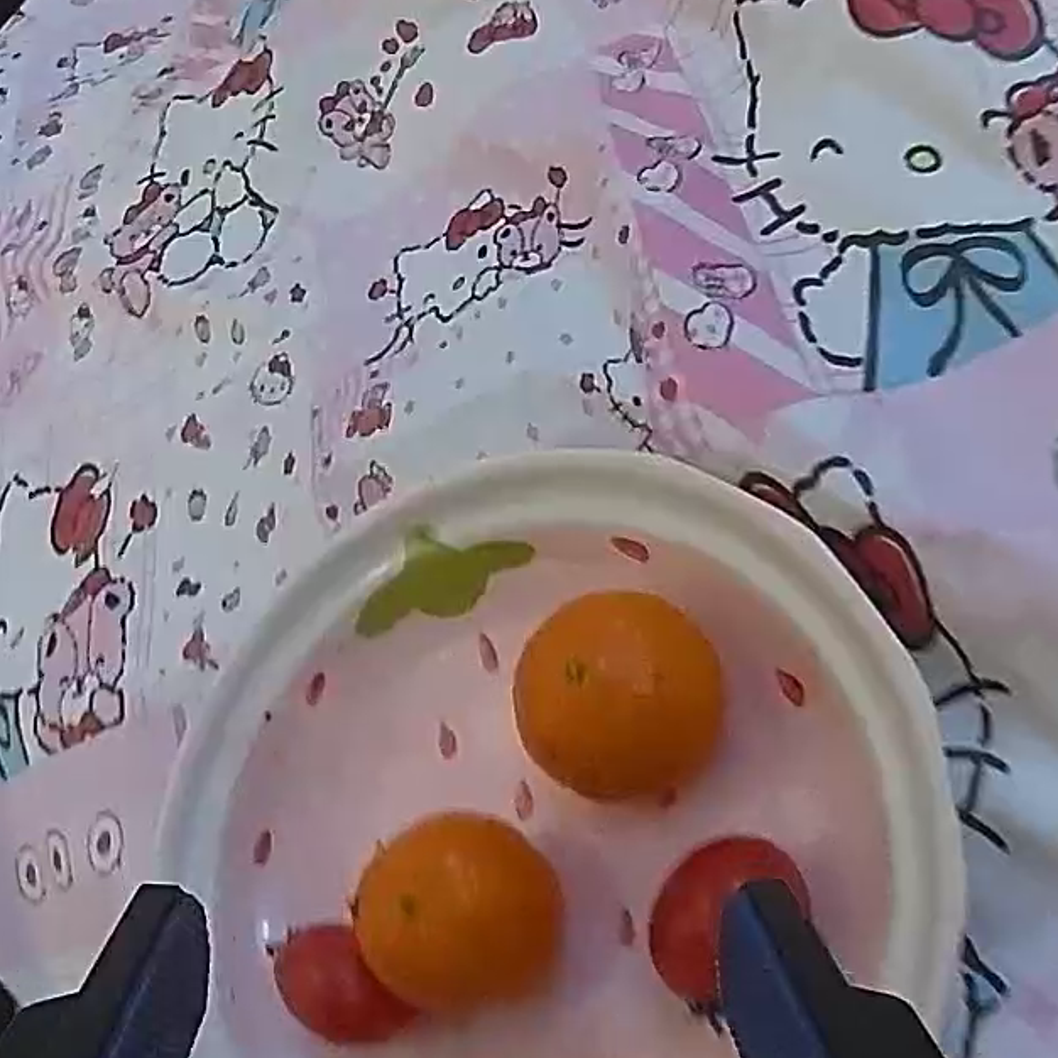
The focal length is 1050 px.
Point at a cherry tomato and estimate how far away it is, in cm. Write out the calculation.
Pixel: (687, 913)
Endpoints: (657, 970), (782, 850)
Span in the image = √((782 - 657)² + (970 - 850)²) = 173 px
Actual span ≈ 3.3 cm
Distance = focal length × actual span / span in the image = 1050 × 3.3 / 173 = 20.0 cm
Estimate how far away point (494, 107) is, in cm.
30.4
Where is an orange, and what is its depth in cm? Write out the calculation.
Pixel: (621, 668)
Endpoints: (514, 696), (722, 696)
Span in the image = 722 - 514 = 208 px
Actual span ≈ 4.2 cm
Distance = focal length × actual span / span in the image = 1050 × 4.2 / 208 = 21.2 cm
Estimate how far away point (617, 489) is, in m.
0.23
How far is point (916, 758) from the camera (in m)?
0.17
